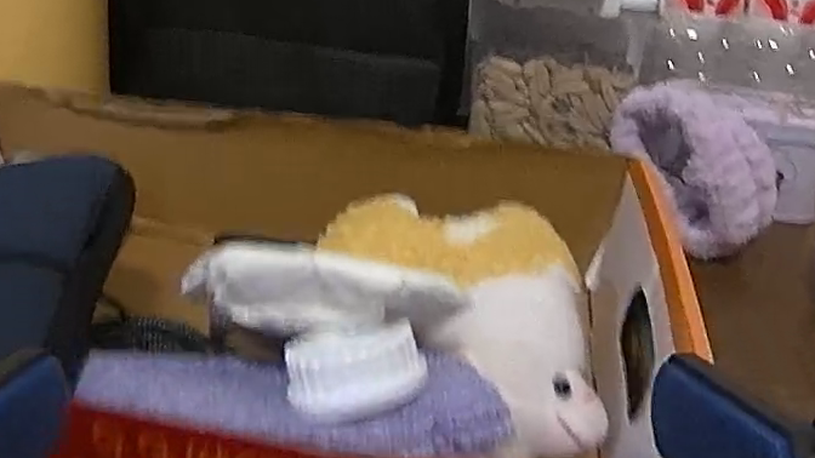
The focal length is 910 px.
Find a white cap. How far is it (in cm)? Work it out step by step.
Location: (355, 370)
Edge pixels: (286, 379), (427, 370)
Size in pixels = √((427 - 286)² + (379 - 370)²) = 141 px
Physical size ≈ 3.9 cm
Depth = focal length × physical size / size in pixels = 910 × 3.9 / 141 = 25.2 cm
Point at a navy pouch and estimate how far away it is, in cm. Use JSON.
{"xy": [22, 242], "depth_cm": 28.0}
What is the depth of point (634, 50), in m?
0.507
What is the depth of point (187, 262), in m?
0.413
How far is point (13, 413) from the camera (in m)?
0.110
